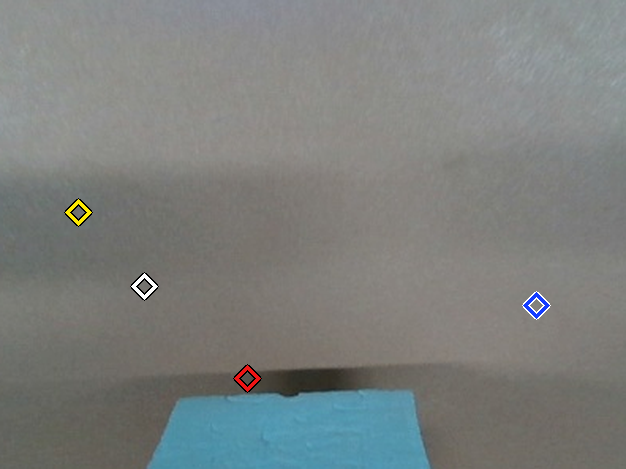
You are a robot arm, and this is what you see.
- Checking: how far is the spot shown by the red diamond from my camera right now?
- 19.0 cm
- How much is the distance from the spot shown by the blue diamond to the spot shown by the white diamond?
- 11.9 cm
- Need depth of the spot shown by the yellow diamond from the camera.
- 18.3 cm
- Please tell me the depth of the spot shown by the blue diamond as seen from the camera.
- 18.2 cm
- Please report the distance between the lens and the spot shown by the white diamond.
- 18.6 cm
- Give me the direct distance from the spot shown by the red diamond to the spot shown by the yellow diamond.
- 7.1 cm
